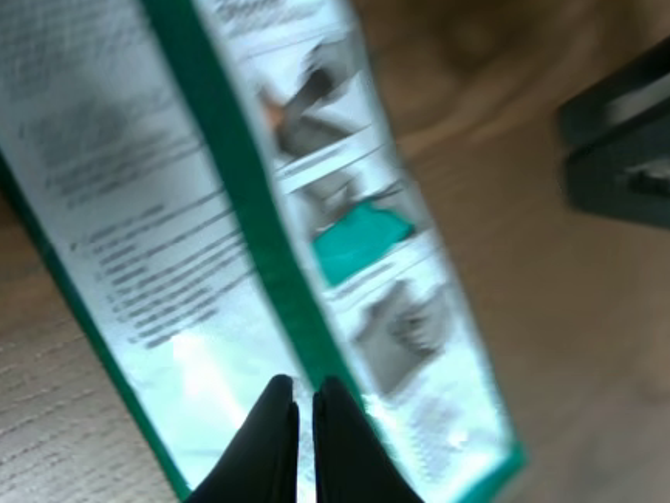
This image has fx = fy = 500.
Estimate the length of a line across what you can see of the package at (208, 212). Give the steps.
Physical size ≈ 12.9 cm
Edge pixels: (52, 273), (392, 142)
Apparent size = sqrt((392 - 52)^2 + (273 - 142)^2) = 364 px
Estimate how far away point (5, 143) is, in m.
0.134
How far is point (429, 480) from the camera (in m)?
0.199
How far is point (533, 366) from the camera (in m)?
0.260
